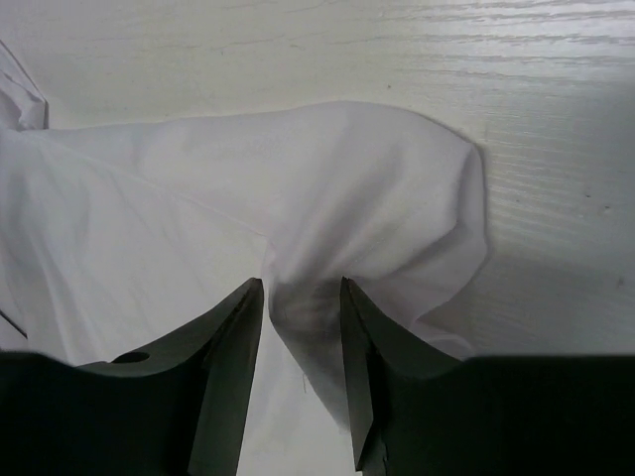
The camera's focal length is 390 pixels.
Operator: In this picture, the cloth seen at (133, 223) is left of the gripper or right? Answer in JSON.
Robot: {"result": "left"}
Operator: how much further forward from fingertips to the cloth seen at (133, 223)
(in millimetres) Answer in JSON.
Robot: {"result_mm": 107}
